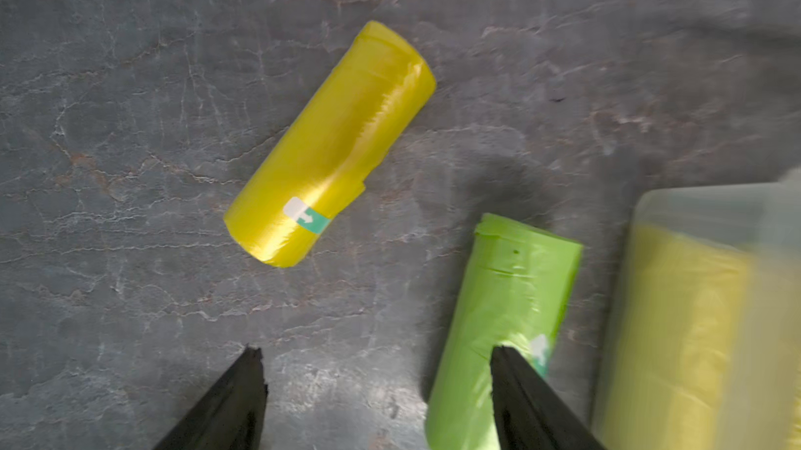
In the gripper's camera frame, the direction toward the yellow roll located at 307,181 is up.
Ignoring sideways offset, the yellow roll located at 307,181 is ahead of the fingertips along the tool axis by 8.7 centimetres.
Counting only the direction the gripper points, the green roll located at 523,263 is ahead of the jaw tips by 6.7 centimetres.
